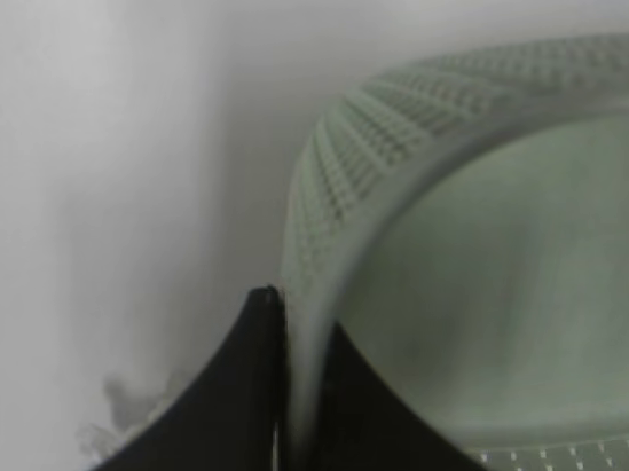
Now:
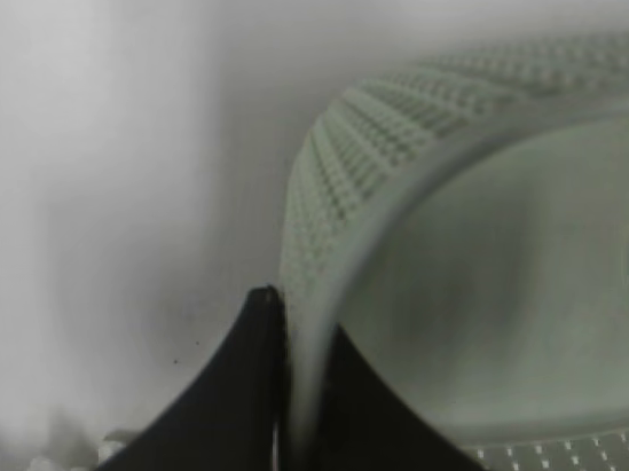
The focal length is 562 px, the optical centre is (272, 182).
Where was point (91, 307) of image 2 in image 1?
[216, 259]
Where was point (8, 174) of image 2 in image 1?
[158, 129]
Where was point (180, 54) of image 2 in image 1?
[318, 23]
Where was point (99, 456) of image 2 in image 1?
hidden
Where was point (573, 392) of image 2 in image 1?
out of view
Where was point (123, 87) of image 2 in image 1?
[265, 52]
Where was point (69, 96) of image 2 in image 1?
[218, 59]
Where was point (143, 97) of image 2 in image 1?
[282, 62]
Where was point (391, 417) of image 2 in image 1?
on the gripper
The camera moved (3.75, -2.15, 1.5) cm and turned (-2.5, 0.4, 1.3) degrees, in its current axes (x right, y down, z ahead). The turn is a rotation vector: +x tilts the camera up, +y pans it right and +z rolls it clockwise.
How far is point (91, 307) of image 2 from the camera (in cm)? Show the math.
Same point in image 1: (216, 259)
Lens distortion: small
Corrected for the turn = (216, 259) rotated by (2.5, -0.4, -1.3) degrees = (214, 235)
Parallax in x = 214 − 91 = 123 px
Pixels from centre = 214 − 272 = -58 px
Depth = (focal length × move right − pixels from centre × move ahead) ÷ parallax = (562 × 3.75 − (-58) × 1.5) ÷ 123 = (2107.5 − (-87)) ÷ 123 = 2194.5 ÷ 123 = 17.8 cm
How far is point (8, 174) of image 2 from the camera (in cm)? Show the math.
Same point in image 1: (158, 129)
Lens distortion: small
Corrected for the turn = (158, 129) rotated by (2.5, -0.4, -1.3) degrees = (152, 107)
Parallax in x = 152 − 8 = 144 px
Pixels from centre = 152 − 272 = -120 px
Depth = (focal length × move right − pixels from centre × move ahead) ÷ parallax = (562 × 3.75 − (-120) × 1.5) ÷ 144 = (2107.5 − (-180)) ÷ 144 = 2287.5 ÷ 144 = 15.9 cm
